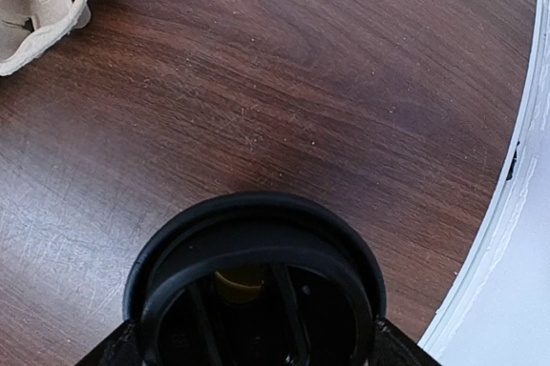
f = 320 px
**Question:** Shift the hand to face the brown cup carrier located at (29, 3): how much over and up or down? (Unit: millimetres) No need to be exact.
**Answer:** The end effector points straight at the brown cup carrier located at (29, 3) after shifting 185 mm left and 132 mm up.

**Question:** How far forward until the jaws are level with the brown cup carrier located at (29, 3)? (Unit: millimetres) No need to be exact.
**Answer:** Measured along the approach axis, the fingertips are short of the brown cup carrier located at (29, 3) by 174 mm.

